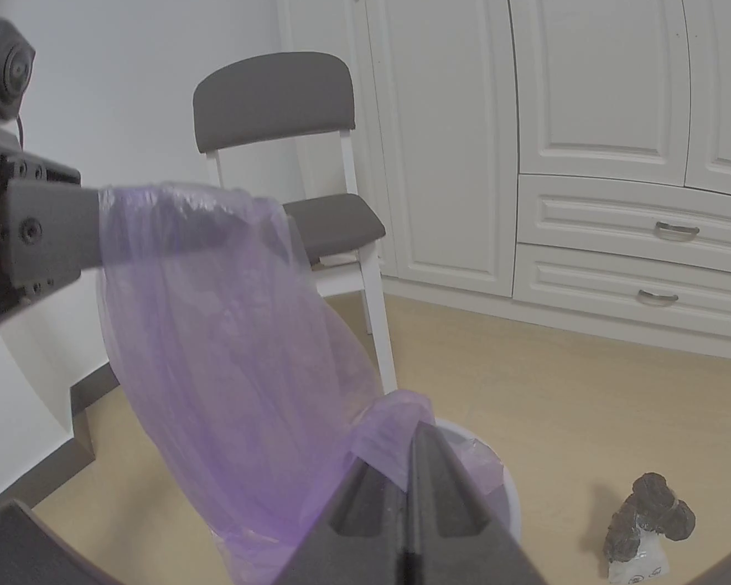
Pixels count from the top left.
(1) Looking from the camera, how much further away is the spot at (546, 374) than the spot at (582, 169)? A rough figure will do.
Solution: About 105 mm.
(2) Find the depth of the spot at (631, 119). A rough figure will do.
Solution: About 385 mm.
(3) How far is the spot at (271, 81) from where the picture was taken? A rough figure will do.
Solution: About 551 mm.
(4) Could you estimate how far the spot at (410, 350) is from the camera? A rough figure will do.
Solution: About 802 mm.
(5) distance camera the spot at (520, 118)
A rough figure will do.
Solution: About 540 mm.
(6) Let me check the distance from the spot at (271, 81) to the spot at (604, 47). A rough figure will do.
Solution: About 741 mm.
